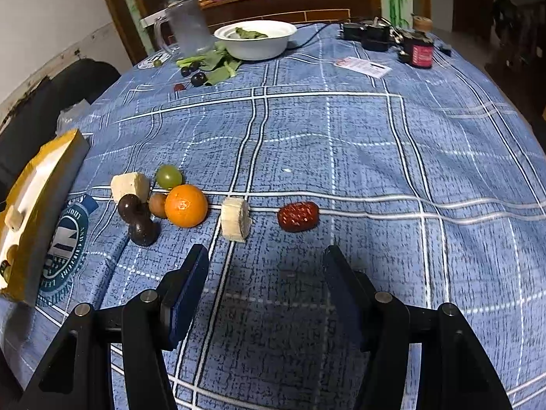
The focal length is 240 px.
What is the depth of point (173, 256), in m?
0.174
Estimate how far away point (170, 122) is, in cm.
30.6
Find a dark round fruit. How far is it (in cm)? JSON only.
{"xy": [143, 231], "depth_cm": 17.5}
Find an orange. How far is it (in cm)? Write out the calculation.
Position in the image: (186, 203)
Edge pixels: (186, 184), (186, 227)
Apparent size = 227 - 184 = 43 px
Physical size ≈ 3.4 cm
Distance from the camera = focal length · physical size / apparent size = 240 · 3.4 / 43 = 19.0 cm
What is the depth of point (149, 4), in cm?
99.4
